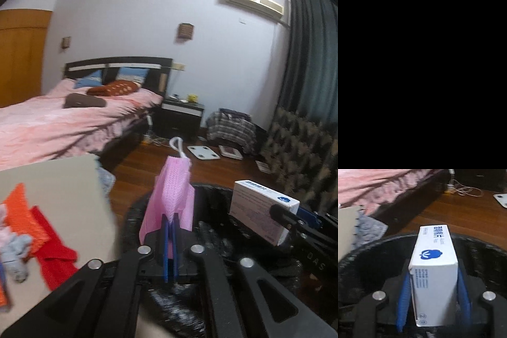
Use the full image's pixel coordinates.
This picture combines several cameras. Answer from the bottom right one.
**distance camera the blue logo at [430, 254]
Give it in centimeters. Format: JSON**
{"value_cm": 11.9}

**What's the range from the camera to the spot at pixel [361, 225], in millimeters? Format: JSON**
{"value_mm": 504}

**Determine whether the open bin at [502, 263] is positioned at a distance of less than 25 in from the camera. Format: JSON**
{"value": true}

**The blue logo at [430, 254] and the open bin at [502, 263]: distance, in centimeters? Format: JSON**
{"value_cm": 21.6}

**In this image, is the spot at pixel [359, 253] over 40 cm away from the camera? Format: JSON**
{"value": false}

